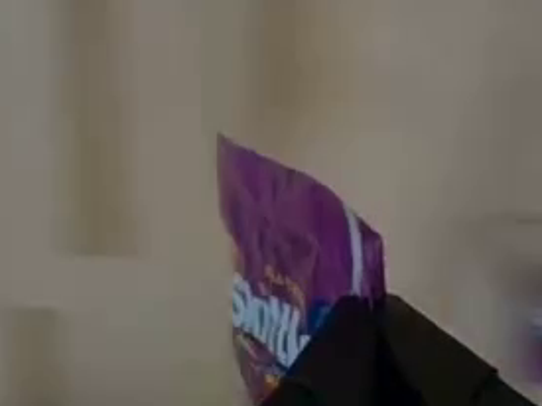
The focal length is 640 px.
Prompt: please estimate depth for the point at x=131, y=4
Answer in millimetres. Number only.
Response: 282

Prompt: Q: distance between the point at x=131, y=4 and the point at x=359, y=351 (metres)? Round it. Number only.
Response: 0.24

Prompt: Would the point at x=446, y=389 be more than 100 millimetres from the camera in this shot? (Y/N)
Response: N

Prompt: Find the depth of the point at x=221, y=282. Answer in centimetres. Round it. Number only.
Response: 32

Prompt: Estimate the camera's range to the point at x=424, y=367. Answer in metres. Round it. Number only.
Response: 0.08

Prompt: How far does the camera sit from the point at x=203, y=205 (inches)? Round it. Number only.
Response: 12

